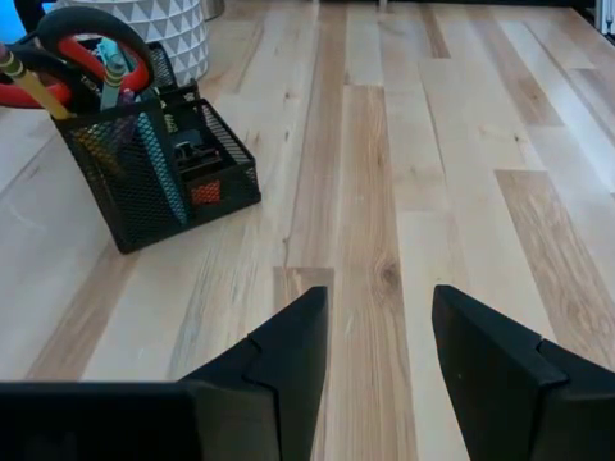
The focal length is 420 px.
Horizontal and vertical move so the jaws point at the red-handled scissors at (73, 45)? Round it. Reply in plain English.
Adjust 0.14 meters to the left and 0.07 meters up.
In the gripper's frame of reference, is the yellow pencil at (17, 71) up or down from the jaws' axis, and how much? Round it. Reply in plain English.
The gripper's vertical error to the yellow pencil at (17, 71), expressed in its own frame, is 0.06 meters up.
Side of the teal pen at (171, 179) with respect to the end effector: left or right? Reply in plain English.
It's left for the teal pen at (171, 179).
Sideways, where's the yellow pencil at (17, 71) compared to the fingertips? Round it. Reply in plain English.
Looks like 0.15 meters to the left.
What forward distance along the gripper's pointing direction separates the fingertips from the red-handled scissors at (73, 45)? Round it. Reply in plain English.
Approximately 0.11 meters.
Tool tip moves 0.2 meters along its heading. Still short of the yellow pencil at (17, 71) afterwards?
No
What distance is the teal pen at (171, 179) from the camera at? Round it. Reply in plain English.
The depth is 0.27 meters.
